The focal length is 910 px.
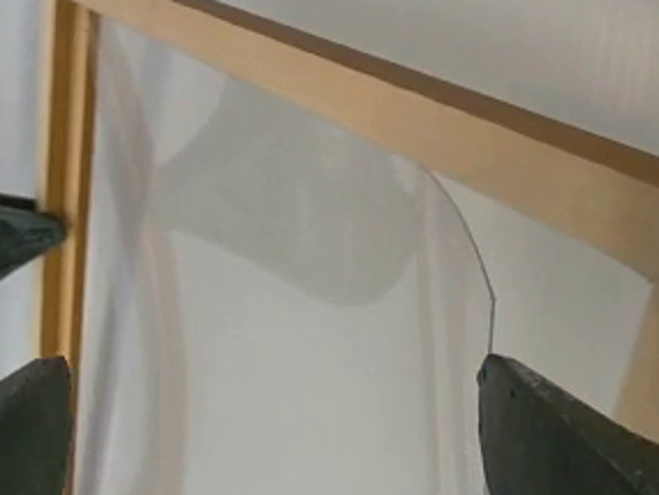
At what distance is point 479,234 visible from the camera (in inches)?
10.81

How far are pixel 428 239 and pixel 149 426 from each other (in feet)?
0.698

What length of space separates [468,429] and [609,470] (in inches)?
7.42

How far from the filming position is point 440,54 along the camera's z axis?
11.88 inches

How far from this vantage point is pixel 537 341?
0.842 feet

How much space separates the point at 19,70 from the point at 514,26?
0.471 meters

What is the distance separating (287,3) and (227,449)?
19.0cm

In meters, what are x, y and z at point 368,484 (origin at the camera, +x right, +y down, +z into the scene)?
(0.013, 0.083, 0.316)

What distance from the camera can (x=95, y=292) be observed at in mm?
460

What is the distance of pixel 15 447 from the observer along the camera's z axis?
0.374 feet

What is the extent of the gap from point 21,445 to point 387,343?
0.659 feet

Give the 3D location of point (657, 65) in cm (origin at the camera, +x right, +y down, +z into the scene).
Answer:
(8.4, -4.6, 23.6)

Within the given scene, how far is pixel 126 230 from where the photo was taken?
43.3 cm

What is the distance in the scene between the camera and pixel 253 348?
37.0cm

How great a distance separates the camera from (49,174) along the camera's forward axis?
41.6 centimetres

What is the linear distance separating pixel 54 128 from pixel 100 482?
0.654 feet

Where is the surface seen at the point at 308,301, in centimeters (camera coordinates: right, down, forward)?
(-0.8, 2.1, 34.1)

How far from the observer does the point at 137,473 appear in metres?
0.452
